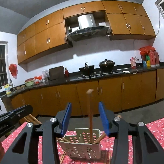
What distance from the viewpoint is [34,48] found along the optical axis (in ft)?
5.361

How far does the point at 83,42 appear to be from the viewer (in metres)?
1.783

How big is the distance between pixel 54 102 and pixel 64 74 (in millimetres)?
734

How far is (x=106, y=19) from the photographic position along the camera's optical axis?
1.388 meters

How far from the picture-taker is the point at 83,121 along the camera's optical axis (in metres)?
1.401

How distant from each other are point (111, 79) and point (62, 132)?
1.310 metres

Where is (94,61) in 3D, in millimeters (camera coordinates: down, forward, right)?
(-470, 1821, 290)

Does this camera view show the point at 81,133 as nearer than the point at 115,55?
Yes

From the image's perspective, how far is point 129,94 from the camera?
4.153 ft

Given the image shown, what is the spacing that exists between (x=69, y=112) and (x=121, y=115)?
4.904ft

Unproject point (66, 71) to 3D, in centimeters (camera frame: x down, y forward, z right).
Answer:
(-24.7, 191.7, -35.5)

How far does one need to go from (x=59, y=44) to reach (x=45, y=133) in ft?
5.657

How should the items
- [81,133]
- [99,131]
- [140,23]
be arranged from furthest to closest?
[140,23] > [81,133] > [99,131]

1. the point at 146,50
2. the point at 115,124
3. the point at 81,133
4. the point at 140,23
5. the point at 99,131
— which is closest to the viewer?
the point at 115,124

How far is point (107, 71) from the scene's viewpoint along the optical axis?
1517mm

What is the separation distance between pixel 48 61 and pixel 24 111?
2.163m

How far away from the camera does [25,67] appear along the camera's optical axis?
2185 mm

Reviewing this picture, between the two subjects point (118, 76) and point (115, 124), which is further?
point (118, 76)

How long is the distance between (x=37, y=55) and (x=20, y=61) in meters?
0.605

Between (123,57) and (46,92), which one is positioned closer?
(46,92)

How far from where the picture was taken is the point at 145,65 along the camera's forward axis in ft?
4.701

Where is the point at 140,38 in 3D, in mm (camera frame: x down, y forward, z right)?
(-1067, 1380, 1377)

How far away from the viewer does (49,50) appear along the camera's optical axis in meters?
1.677
